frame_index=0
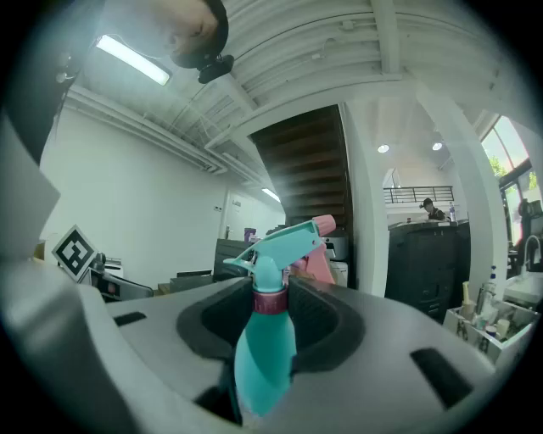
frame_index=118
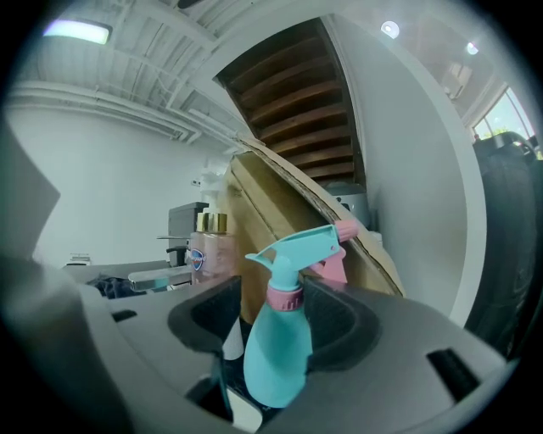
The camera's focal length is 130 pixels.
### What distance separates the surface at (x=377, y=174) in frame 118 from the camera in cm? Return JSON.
{"estimate_cm": 104}

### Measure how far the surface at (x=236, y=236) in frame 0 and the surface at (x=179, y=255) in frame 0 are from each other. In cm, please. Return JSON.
{"estimate_cm": 143}

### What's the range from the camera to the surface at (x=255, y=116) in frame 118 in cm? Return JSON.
{"estimate_cm": 139}

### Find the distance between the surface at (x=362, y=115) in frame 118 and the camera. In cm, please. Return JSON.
{"estimate_cm": 107}

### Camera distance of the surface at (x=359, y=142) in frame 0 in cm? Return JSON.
{"estimate_cm": 92}

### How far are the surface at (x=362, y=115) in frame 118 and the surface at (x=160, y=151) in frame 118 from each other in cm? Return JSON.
{"estimate_cm": 290}

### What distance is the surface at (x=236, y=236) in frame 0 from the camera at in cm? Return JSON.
{"estimate_cm": 316}

